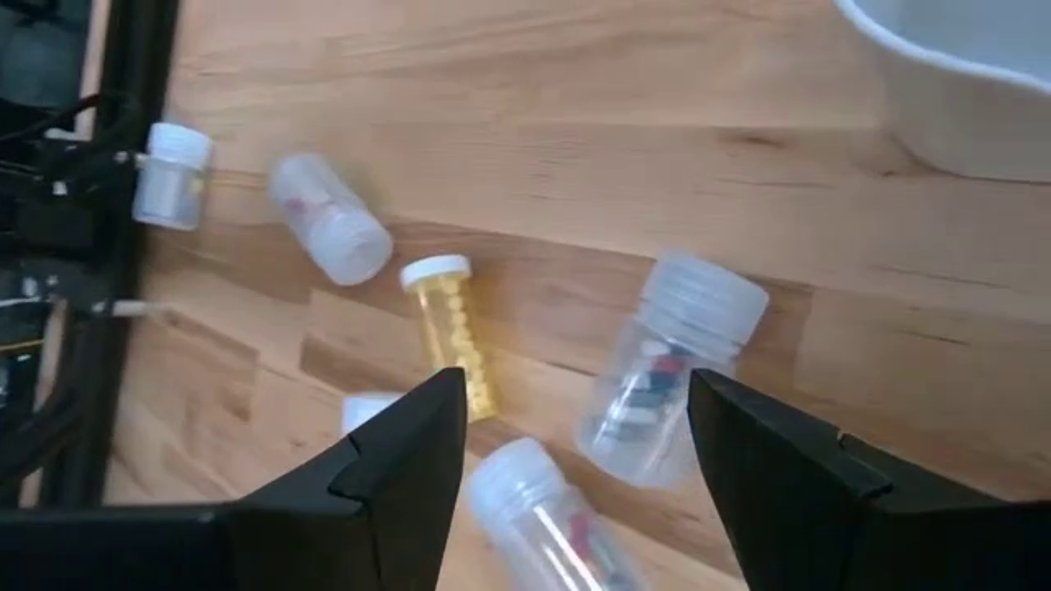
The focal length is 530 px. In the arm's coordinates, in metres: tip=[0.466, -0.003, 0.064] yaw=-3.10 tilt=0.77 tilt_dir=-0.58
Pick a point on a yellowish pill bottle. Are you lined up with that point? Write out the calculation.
Yellowish pill bottle: pixel (436, 276)
Spot straight below the gripper: (659, 374)
Offset right in the image ≈ -0.093 m
Offset up in the image ≈ 0.031 m
Image right, in the arm's axes = (cos(yaw), sin(yaw)) = (cos(-3.10), sin(-3.10)) = (-0.999, -0.042)
Image up, in the arm's axes = (-sin(yaw), cos(yaw)) = (0.042, -0.999)
Move = offset right × image right + offset up × image up = -0.093 × (-0.999, -0.042) + 0.031 × (0.042, -0.999) = (0.094, -0.027) m
New position = tip + move = (0.466, -0.003) + (0.094, -0.027) = (0.560, -0.030) m
Distance to move = √(0.094² + (-0.027)²) = 0.098 m
Lined up (within 0.02 m)? 0.098 ≥ 0.02, so no
